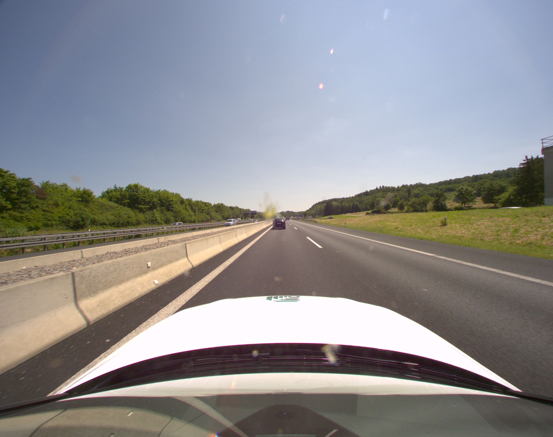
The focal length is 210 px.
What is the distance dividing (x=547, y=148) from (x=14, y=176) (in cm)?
7708

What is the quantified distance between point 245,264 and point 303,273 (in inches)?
84.0

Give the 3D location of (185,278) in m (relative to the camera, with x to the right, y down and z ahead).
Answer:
(-2.47, 1.57, 5.40)

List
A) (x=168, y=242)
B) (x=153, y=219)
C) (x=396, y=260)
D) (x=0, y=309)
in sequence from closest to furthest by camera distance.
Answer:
1. (x=0, y=309)
2. (x=396, y=260)
3. (x=168, y=242)
4. (x=153, y=219)

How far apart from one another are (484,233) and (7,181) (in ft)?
212

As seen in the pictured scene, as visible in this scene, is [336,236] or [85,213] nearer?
[336,236]

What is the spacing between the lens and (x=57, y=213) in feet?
136

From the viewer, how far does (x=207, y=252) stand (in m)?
8.11

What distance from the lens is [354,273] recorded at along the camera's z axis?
214 inches

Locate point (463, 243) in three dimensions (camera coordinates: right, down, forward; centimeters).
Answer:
(971, 137, 1094)

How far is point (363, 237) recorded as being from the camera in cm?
1496

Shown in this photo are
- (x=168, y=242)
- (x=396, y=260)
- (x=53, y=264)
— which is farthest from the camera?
(x=168, y=242)

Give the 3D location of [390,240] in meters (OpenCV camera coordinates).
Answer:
(6.91, 1.43, 12.98)

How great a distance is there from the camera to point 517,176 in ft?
180

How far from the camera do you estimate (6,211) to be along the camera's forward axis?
3540cm

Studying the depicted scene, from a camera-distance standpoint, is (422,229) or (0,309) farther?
(422,229)

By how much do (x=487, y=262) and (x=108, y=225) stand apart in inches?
2571

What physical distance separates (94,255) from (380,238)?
48.2ft

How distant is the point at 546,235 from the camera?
1074 centimetres

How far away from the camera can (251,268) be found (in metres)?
6.29

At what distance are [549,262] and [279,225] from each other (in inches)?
870

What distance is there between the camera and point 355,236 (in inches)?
642

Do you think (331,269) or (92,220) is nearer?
(331,269)
